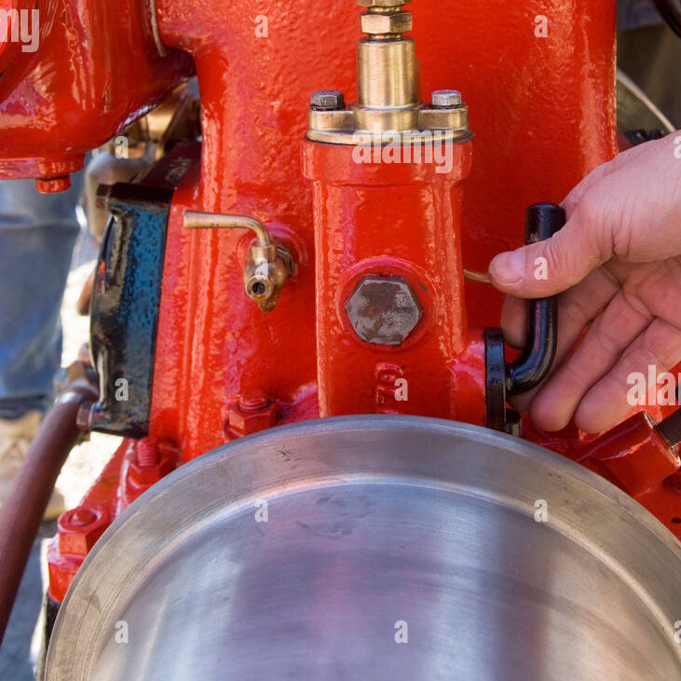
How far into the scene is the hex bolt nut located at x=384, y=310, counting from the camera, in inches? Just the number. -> 28.6
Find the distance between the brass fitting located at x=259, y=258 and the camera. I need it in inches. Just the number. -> 30.7
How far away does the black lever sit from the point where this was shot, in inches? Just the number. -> 30.4
